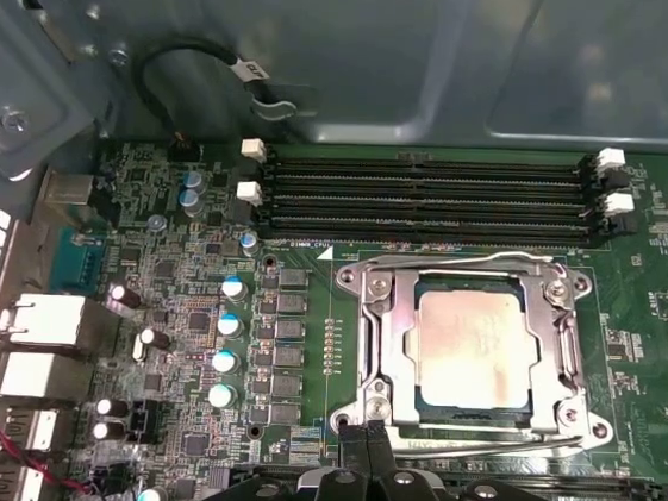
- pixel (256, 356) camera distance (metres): 0.18
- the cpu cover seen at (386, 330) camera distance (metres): 0.18
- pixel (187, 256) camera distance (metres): 0.20
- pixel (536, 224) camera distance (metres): 0.20
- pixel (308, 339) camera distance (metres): 0.18
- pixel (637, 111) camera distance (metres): 0.19
